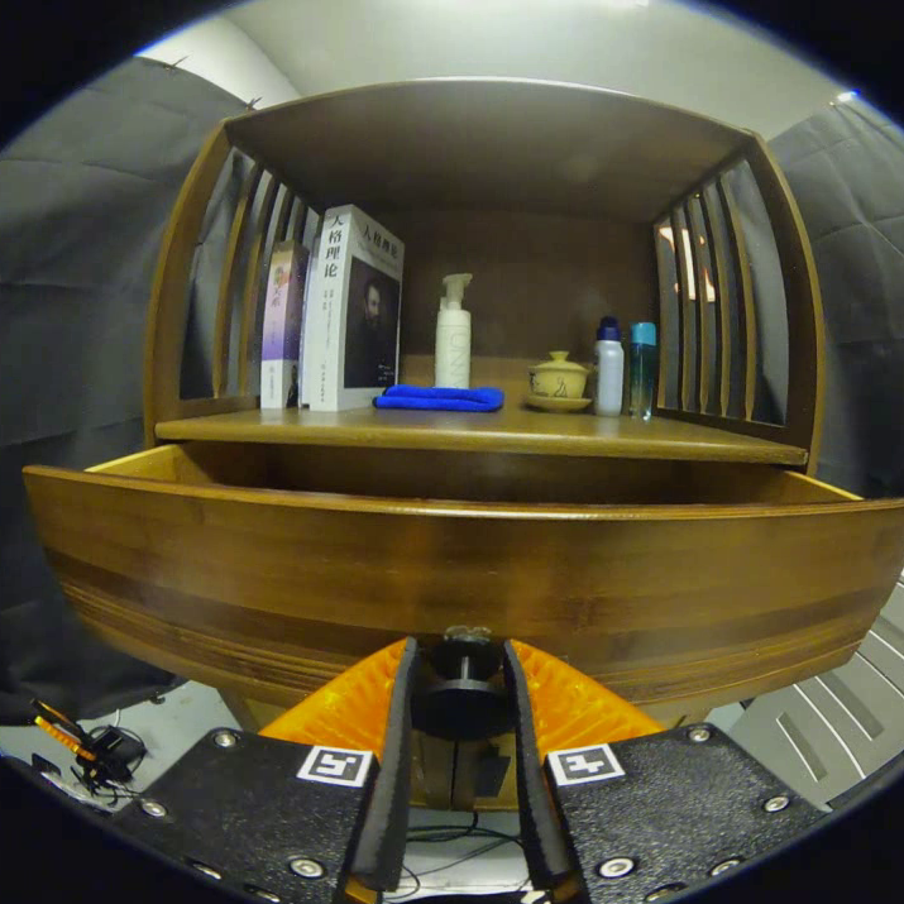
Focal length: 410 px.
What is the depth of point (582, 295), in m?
0.571
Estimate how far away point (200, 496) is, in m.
0.145
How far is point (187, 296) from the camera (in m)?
0.282
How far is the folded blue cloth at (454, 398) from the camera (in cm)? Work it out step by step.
Physical span: about 14.4 cm
Opposite edges: (378, 396), (503, 400)
Span in the image = sqrt((503 - 378)^2 + (400 - 396)^2) = 125 px
Distance from the camera = focal length * physical span / span in the image = 410 * 14.4 / 125 = 47.2 cm
